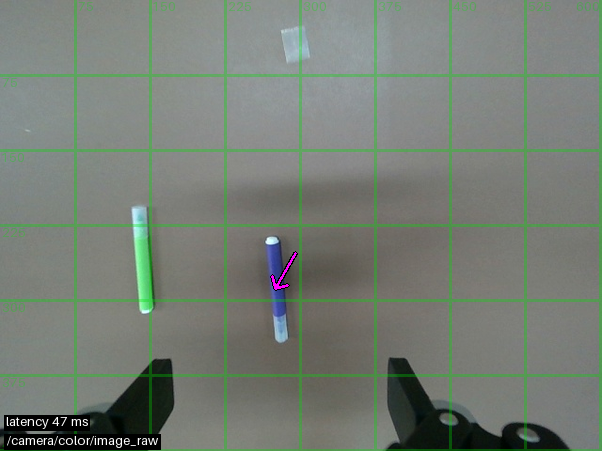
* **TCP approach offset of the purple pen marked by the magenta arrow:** 258mm
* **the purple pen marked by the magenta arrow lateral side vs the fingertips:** left
